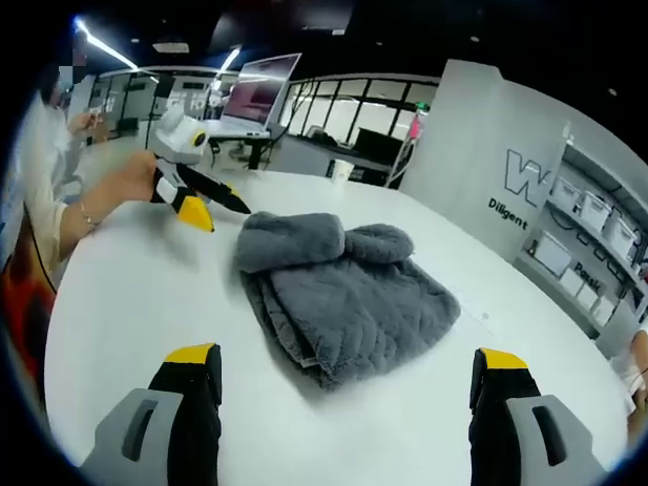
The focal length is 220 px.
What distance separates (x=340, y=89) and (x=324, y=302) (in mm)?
5217

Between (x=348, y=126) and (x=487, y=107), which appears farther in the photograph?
(x=348, y=126)

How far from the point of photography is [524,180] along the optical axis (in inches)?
62.19

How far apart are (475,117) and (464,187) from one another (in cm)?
90.0

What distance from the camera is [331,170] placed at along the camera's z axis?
2.146 metres

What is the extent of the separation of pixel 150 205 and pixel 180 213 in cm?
20.3

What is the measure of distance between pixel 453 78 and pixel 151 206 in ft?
10.420

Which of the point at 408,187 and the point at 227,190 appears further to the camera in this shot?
the point at 408,187

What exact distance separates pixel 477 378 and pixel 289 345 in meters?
0.135

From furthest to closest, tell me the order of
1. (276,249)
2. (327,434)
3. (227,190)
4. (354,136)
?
(354,136), (227,190), (276,249), (327,434)

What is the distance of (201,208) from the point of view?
0.694 feet

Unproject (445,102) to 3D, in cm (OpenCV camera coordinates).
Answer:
(146.4, -176.4, 203.9)

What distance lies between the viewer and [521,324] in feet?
1.030

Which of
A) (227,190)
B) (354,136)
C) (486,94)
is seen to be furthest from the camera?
(354,136)

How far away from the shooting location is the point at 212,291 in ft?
0.704

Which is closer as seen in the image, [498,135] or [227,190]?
[227,190]

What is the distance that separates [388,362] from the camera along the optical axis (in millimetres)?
175

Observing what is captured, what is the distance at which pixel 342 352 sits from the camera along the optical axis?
0.145 meters

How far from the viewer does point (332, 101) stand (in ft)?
14.060

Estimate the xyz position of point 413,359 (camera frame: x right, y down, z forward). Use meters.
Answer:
(0.096, 0.127, 0.204)

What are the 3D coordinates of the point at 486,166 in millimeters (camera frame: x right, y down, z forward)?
(1798, -880, 1892)

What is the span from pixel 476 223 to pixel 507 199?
48.0 cm

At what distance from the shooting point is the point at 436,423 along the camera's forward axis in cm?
13.4
